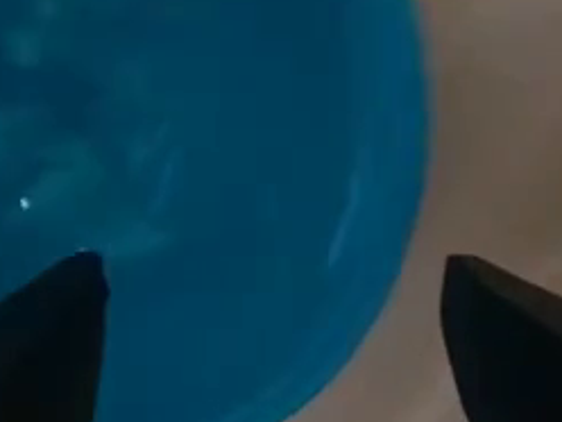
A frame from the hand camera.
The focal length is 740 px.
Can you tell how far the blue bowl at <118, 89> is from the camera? ~19.0 centimeters
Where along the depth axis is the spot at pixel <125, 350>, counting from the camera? ~17.3 centimeters
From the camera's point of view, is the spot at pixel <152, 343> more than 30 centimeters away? no
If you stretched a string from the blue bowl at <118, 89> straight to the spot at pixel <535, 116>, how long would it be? ~10.5 centimeters
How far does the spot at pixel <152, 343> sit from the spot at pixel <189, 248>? ~2.6 centimeters
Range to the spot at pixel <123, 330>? ~17.8 centimeters
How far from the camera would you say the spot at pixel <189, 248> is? ~18.5 centimeters
